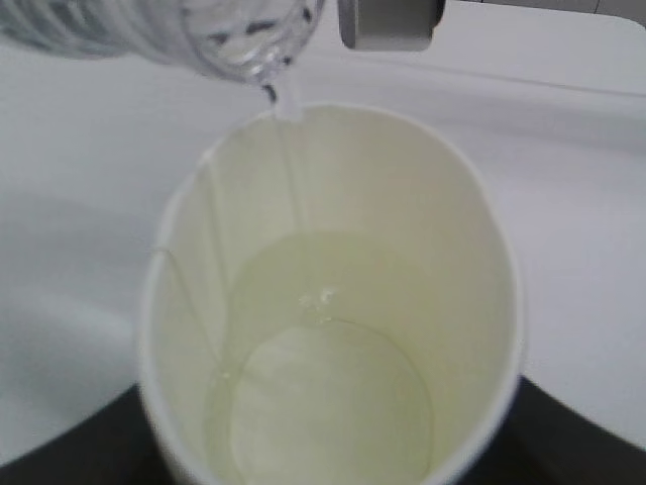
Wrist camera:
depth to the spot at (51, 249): 25.5 centimeters
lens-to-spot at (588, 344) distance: 21.3 centimeters
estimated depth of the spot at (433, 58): 41.9 centimeters
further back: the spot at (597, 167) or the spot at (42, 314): The spot at (597, 167)
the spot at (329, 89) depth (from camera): 38.1 centimeters
